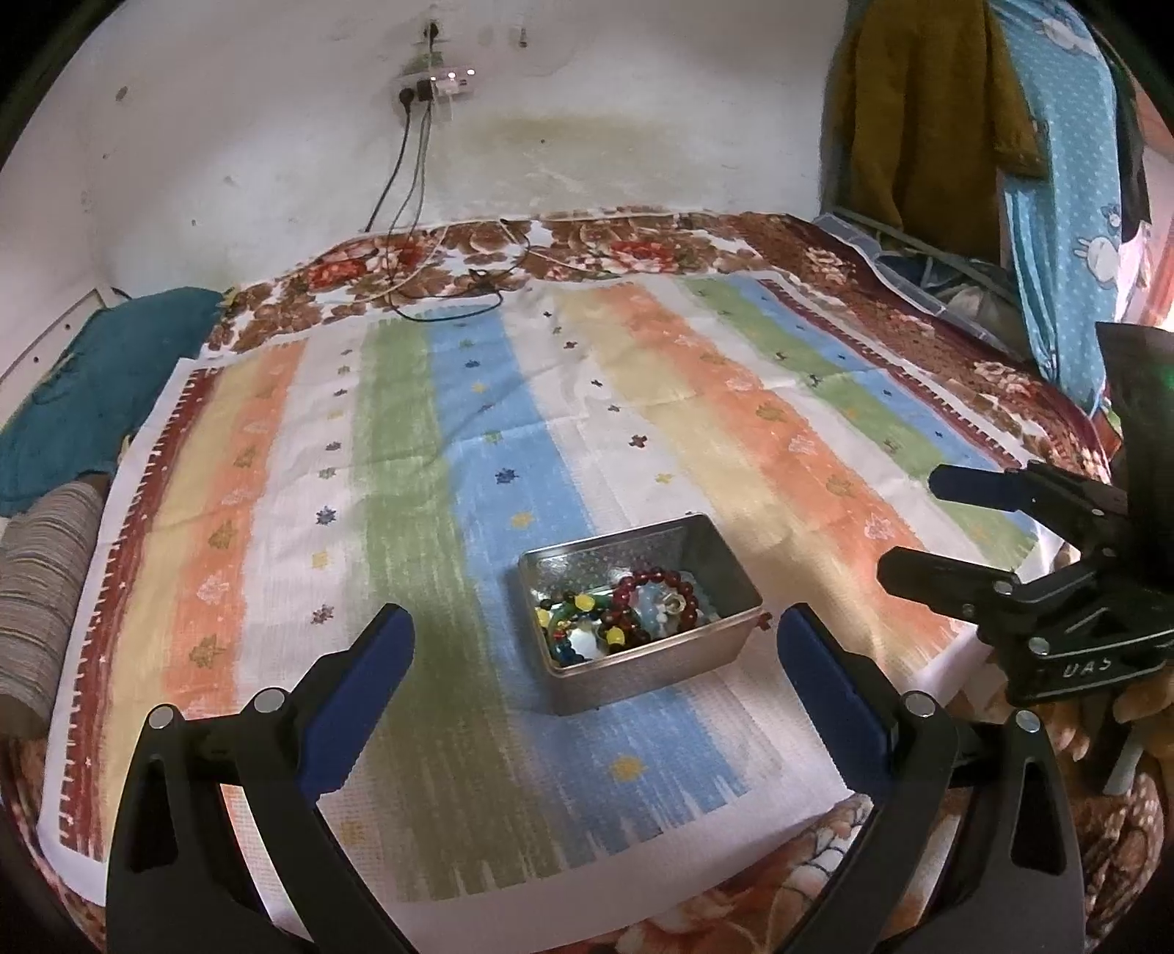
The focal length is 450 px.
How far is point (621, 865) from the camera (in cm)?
18.6
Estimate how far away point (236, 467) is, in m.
0.422
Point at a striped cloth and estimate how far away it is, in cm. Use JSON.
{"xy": [441, 456], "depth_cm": 45.4}
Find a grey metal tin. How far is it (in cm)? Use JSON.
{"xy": [665, 665], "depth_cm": 26.1}
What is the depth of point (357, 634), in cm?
29.7
